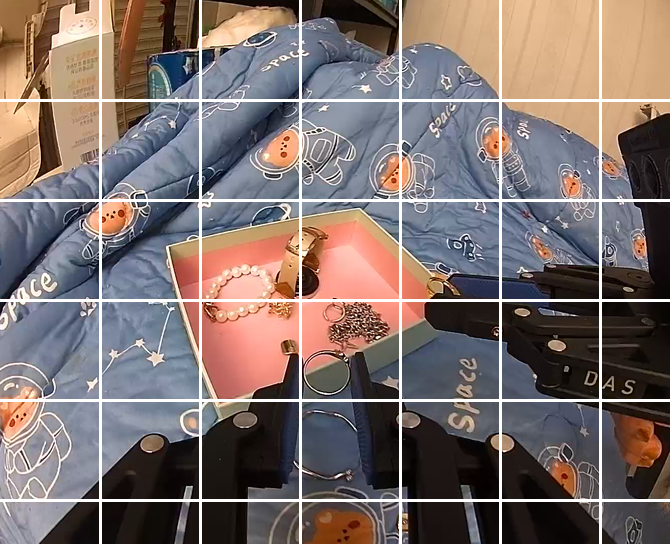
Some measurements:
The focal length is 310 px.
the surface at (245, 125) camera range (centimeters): 31
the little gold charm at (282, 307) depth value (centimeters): 26
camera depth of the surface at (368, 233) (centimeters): 32
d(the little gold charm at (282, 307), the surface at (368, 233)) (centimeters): 13
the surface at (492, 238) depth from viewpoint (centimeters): 42
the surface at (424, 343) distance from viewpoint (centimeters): 25
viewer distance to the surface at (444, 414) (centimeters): 21
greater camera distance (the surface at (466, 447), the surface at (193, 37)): surface at (193, 37)
